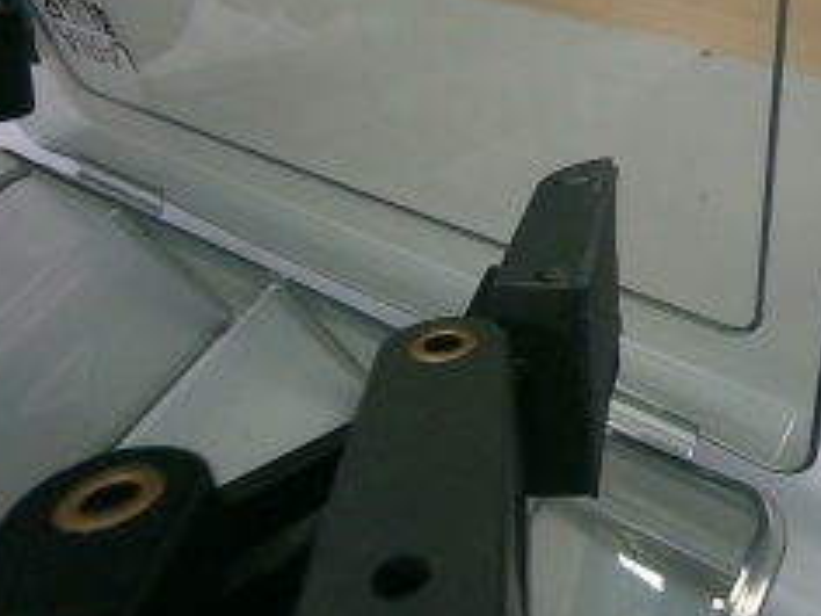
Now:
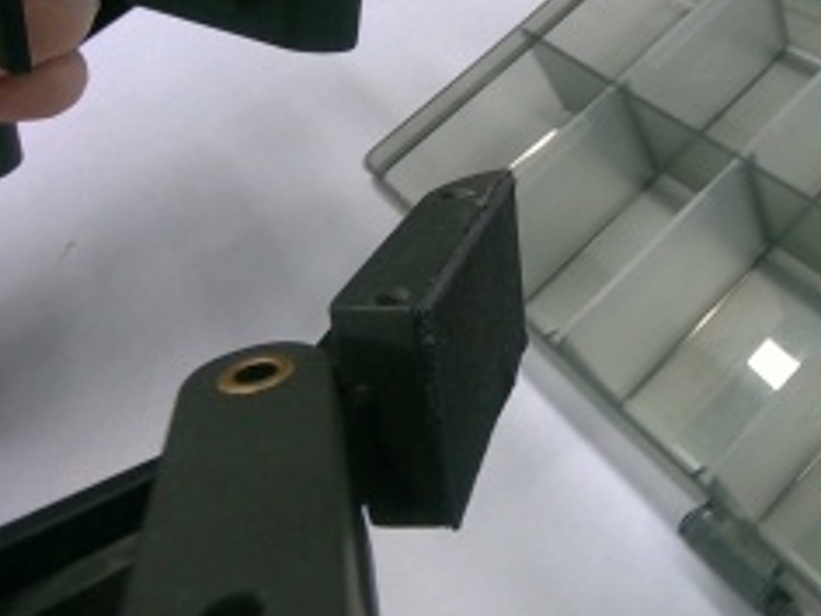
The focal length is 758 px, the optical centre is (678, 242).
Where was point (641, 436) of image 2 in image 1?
out of view
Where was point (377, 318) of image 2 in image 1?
on the gripper
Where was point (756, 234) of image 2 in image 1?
out of view
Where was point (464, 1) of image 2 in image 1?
out of view
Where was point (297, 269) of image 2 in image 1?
out of view
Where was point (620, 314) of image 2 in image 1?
out of view
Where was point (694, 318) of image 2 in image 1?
out of view
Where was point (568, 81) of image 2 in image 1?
out of view
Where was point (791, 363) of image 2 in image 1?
out of view
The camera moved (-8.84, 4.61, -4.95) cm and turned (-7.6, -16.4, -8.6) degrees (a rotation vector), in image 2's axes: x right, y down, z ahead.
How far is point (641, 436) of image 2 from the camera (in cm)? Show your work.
In image 1: out of view, so can't triangulate
Estimated depth: about 15.2 cm
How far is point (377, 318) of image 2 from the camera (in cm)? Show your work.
In image 1: it moves with the camera, so can't triangulate
Estimated depth: about 6.6 cm
